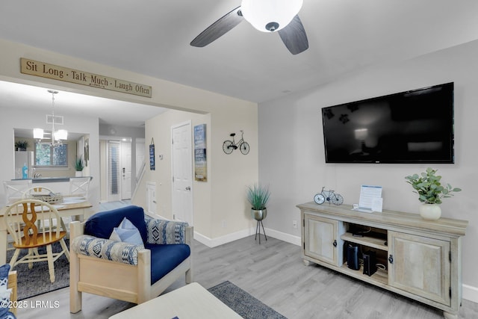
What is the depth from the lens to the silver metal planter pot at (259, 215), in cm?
357.6
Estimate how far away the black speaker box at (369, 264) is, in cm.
235.5
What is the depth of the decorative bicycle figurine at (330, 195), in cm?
294.1
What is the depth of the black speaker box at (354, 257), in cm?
246.9
